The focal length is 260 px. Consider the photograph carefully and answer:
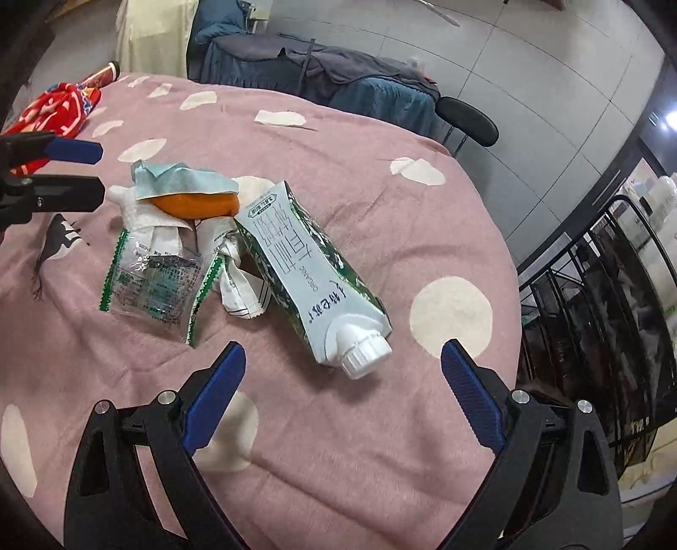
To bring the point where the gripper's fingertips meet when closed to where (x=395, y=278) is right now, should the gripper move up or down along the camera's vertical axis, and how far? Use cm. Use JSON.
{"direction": "up", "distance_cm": 3.3}

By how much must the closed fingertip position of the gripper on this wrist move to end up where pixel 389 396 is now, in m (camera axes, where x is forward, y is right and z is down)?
(0.013, 0.027, 0.037)

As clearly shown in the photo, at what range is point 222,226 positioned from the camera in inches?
6.90

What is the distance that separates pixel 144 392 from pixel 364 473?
4.89 inches

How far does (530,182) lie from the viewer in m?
0.855

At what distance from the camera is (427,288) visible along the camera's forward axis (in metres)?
0.183

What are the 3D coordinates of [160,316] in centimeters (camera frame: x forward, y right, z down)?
(13.7, -11.8, 2.8)

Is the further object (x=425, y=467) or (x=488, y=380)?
(x=425, y=467)

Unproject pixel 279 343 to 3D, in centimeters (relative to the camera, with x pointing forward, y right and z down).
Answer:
(17.5, -4.5, 4.9)

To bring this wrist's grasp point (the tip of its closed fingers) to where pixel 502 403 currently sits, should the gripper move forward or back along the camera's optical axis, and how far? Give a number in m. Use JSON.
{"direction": "back", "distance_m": 0.065}

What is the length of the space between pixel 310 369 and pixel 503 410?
126 mm

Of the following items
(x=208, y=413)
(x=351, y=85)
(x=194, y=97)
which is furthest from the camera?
(x=351, y=85)

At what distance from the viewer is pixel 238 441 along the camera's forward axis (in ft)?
0.335

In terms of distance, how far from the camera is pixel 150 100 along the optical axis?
339mm

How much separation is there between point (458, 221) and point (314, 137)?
18.5 cm

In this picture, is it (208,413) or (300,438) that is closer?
(208,413)

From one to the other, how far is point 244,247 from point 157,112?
0.388 meters

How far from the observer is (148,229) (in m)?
0.136

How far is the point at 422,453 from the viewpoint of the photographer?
114 millimetres

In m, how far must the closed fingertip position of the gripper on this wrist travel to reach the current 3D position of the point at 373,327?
0.017

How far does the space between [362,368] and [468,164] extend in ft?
4.063

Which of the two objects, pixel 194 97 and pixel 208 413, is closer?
pixel 208 413

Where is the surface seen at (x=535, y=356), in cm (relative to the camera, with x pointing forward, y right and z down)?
(50.3, 48.4, 20.9)

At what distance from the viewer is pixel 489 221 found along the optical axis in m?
0.263

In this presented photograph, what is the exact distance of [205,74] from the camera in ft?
4.203

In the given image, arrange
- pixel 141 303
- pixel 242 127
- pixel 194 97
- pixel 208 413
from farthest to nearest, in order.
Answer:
pixel 194 97
pixel 242 127
pixel 141 303
pixel 208 413

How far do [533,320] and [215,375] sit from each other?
28.48 inches
